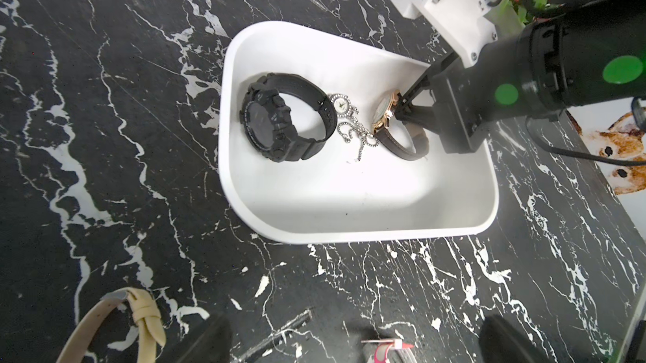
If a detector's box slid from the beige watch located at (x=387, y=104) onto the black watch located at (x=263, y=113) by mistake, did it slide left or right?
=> left
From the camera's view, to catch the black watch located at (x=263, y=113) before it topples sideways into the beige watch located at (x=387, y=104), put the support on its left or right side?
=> right
